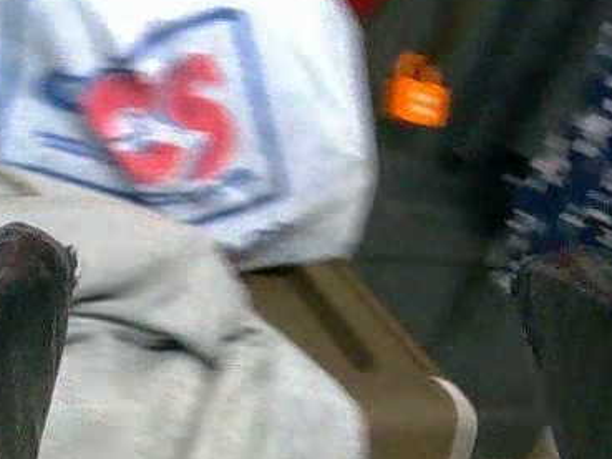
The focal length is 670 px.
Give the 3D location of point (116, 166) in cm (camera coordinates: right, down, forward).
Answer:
(-9.3, -3.1, 32.5)

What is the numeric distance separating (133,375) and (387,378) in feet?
0.528

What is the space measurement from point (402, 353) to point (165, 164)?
0.174 metres

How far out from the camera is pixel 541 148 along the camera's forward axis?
0.879 m

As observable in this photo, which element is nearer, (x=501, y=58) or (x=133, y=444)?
(x=133, y=444)

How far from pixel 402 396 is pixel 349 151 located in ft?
0.474

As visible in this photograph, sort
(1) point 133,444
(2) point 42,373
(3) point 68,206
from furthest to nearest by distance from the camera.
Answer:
(3) point 68,206 → (1) point 133,444 → (2) point 42,373

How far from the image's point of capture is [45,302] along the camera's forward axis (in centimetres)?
8.7

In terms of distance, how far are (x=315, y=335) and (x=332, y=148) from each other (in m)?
0.109

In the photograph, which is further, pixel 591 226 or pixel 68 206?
pixel 591 226

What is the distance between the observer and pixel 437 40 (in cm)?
83.6

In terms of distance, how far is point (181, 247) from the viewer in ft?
0.965

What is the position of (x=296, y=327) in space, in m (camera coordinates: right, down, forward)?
(-0.006, 0.055, 0.383)

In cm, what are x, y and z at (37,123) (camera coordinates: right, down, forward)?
(-12.7, -5.0, 30.9)

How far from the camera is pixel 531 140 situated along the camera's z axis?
34.38 inches

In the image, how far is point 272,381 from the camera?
27.5 cm

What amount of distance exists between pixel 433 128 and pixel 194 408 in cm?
71.1

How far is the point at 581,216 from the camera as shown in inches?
37.18

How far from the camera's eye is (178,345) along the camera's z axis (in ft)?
0.869

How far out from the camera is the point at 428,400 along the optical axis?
36.2cm

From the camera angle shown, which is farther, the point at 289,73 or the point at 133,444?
the point at 289,73

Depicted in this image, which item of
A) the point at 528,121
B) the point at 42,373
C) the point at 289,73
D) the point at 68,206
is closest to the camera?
the point at 42,373

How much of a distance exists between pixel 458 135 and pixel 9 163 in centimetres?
71.2
